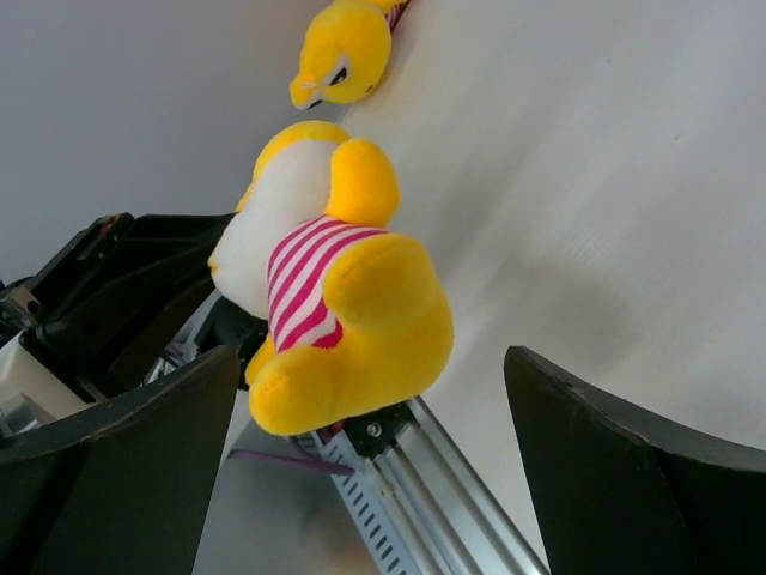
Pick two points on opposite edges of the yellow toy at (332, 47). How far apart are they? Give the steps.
True span ≈ 8.7 cm
Edge pixels: (304, 39), (385, 64)
Apparent span = √((385 - 304)² + (64 - 39)²) = 85 px
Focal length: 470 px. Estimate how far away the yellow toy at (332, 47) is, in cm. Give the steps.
Distance = focal length × true span / apparent span = 470 × 8.7 / 85 = 48.1 cm
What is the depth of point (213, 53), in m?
0.530
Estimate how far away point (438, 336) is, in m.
0.187
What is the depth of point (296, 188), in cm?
22.7
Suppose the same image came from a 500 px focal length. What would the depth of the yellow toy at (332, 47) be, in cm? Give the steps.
Distance = focal length × true span / apparent span = 500 × 8.7 / 85 = 51.2 cm
